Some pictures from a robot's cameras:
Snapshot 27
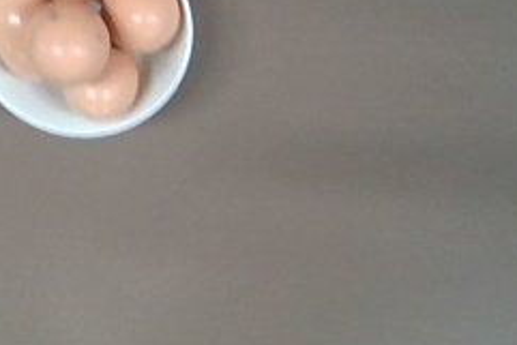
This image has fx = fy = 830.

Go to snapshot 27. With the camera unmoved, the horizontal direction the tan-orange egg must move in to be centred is right.
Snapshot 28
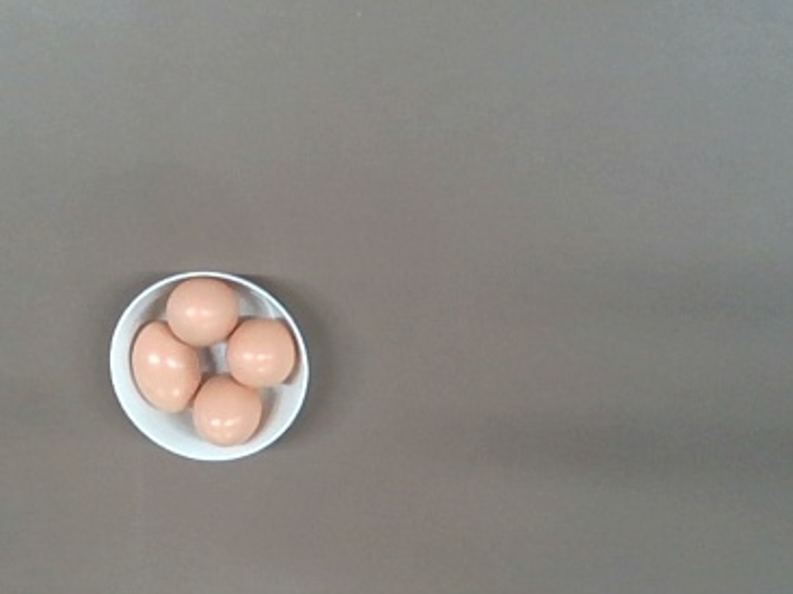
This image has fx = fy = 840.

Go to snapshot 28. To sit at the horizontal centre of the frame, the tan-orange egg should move right.
